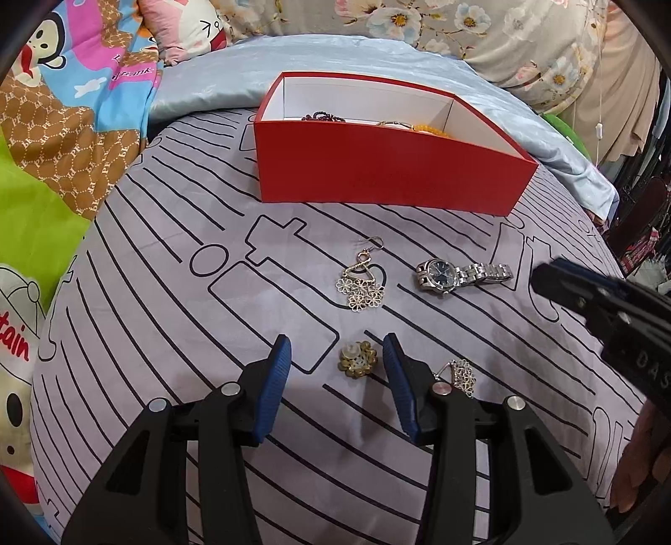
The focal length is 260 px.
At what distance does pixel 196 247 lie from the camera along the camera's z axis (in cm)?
15.2

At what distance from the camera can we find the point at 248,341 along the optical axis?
12.3cm

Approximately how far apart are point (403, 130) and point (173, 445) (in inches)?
7.44

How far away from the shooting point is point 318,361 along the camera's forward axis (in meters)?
0.123

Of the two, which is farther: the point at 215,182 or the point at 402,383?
the point at 215,182

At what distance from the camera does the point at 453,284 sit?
5.92 inches

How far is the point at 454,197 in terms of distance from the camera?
0.618ft

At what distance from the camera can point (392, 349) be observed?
0.105m

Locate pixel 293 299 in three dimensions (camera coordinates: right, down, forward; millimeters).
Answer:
(-23, 15, 140)

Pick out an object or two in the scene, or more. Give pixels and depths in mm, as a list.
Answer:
- silver watch (456, 275): 155 mm
- round brooch (357, 359): 123 mm
- red box (386, 167): 163 mm
- gold flower earring (361, 285): 149 mm

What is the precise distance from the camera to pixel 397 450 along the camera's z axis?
0.099 metres

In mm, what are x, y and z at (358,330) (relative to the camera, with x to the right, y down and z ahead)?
(12, 31, 134)

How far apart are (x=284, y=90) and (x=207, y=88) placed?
12.9 centimetres

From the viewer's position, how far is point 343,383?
0.117 m

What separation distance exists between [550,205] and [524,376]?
25.1 cm

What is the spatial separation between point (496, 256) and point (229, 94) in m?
0.365

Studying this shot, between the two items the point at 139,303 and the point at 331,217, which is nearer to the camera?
the point at 139,303

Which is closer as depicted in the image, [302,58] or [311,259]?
[311,259]
